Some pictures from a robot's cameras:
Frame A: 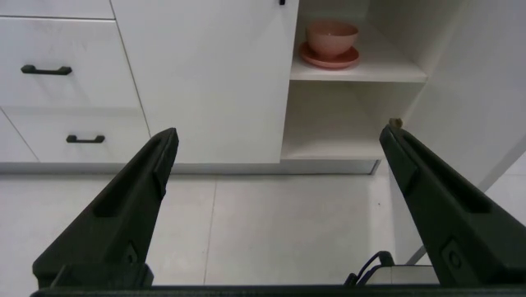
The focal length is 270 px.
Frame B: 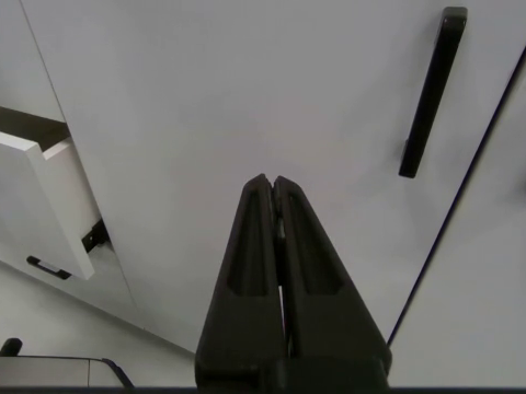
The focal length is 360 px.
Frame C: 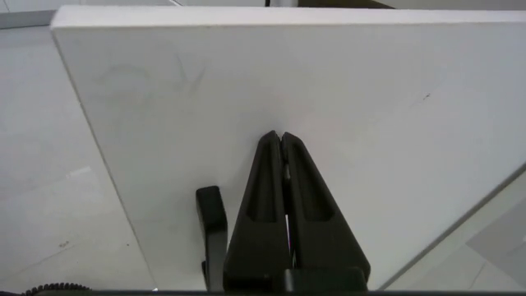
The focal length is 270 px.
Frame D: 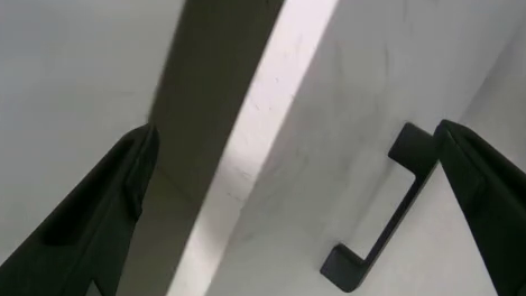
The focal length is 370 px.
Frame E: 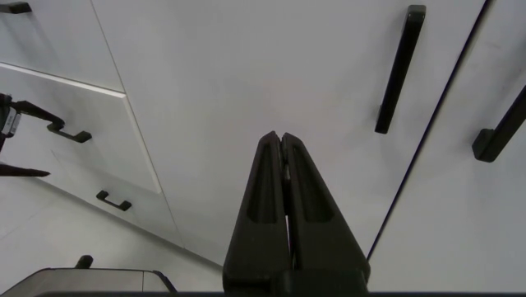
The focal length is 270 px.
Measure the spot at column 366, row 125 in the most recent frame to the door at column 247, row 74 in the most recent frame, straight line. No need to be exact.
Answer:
~134mm.
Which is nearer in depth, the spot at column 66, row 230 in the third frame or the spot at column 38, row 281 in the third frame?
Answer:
The spot at column 38, row 281 in the third frame.
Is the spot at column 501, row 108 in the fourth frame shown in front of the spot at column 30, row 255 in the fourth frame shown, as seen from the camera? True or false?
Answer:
False.
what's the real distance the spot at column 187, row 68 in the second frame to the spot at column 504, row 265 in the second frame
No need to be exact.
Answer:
~285mm.
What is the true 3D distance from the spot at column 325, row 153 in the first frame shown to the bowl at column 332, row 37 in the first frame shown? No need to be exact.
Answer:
~361mm.
